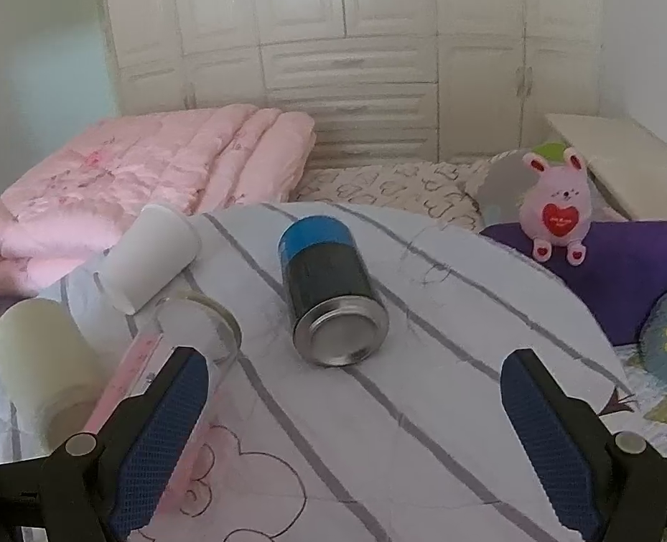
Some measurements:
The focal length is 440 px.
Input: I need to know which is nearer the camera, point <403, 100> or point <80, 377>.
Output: Point <80, 377>
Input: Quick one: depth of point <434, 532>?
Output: 19.9 cm
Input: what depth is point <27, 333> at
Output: 25.2 cm
